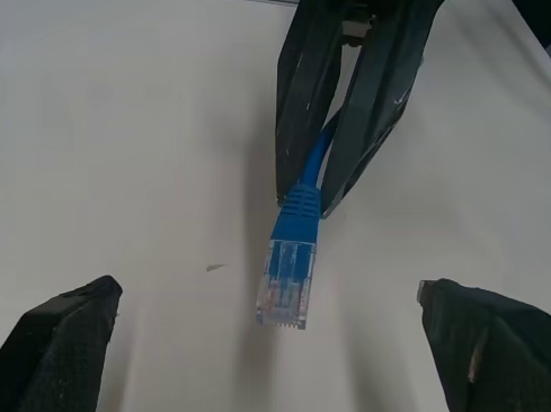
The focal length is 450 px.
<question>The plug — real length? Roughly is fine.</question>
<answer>37 millimetres</answer>
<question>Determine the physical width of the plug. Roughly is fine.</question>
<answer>11 millimetres</answer>
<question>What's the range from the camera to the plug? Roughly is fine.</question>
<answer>108 millimetres</answer>
